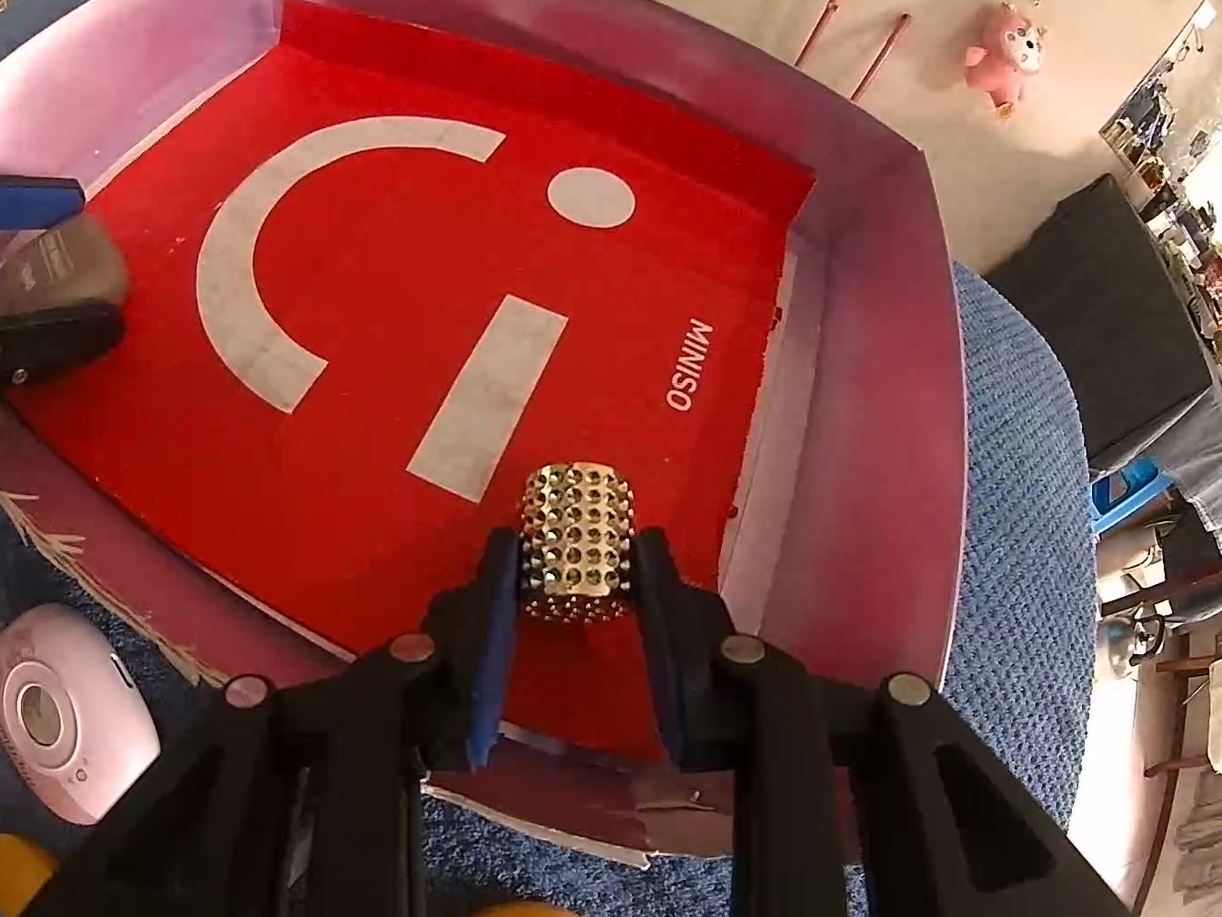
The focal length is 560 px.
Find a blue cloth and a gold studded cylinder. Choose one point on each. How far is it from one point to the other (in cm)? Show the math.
Blue cloth: pixel (1020, 664), depth ≈ 15.6 cm
Gold studded cylinder: pixel (575, 504), depth ≈ 11.8 cm
Difference in the image plane ≈ 20.4 cm
Depth difference = 15.6 − 11.8 = 3.8 cm
Straight-line distance = √(difference in the image plane² + depth difference²) = √(20.4² + 3.8²) = 20.8 cm
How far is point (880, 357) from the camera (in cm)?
14.7
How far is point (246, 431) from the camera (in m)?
0.130
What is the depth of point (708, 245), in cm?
19.8
